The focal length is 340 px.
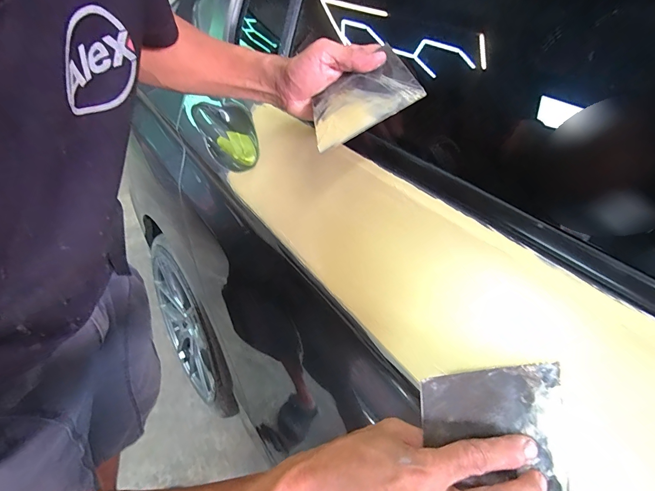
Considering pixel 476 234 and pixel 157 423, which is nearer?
pixel 476 234

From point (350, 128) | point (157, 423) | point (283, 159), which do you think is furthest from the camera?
point (157, 423)

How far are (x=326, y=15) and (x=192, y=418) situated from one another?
2058 millimetres

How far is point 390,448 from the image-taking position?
0.251m

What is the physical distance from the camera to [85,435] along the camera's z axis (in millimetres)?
468

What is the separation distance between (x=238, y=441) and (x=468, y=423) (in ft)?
3.310

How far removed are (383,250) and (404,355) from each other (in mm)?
107

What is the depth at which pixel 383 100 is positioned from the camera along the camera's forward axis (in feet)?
1.170

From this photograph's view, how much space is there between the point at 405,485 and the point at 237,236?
1.858ft

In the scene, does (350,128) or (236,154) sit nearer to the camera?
(350,128)

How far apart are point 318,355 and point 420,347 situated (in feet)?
0.939

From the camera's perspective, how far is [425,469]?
23.0 cm

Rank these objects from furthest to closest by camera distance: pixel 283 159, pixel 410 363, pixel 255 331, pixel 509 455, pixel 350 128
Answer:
pixel 255 331
pixel 283 159
pixel 350 128
pixel 410 363
pixel 509 455

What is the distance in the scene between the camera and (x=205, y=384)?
3.465 feet

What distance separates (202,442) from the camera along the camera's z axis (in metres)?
1.078

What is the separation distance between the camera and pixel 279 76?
39.8 cm

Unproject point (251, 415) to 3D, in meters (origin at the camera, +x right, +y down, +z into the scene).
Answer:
(-0.170, 0.382, 0.773)

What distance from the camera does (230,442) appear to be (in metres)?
1.073

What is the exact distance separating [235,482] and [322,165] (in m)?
0.336

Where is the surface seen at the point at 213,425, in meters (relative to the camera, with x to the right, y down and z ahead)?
(-0.371, 0.586, 1.120)

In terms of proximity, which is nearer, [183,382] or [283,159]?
[283,159]

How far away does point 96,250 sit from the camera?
0.349 m

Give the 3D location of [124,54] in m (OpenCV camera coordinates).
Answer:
(-0.168, -0.159, 0.283)
